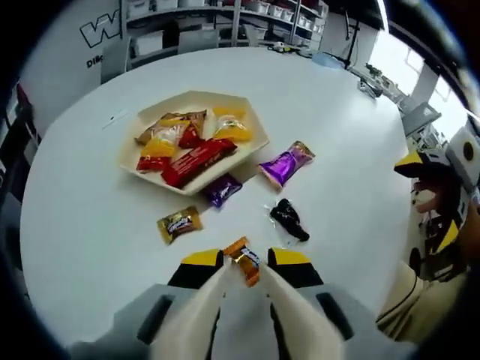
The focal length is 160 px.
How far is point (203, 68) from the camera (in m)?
0.437
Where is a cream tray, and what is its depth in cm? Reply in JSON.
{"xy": [191, 96], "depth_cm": 25.1}
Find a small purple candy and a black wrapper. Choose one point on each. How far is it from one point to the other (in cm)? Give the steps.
Small purple candy: pixel (223, 189), depth ≈ 16.6 cm
Black wrapper: pixel (289, 219), depth ≈ 15.2 cm
Offset in the image plane ≈ 7.3 cm
Depth offset = 16.6 − 15.2 = 1.4 cm
Straight-line distance = √(offset in the image plane² + depth offset²) = √(7.3² + 1.4²) = 7.4 cm
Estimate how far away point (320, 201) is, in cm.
17.7
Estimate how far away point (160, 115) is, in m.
0.230
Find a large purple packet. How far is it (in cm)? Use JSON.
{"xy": [286, 163], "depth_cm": 18.7}
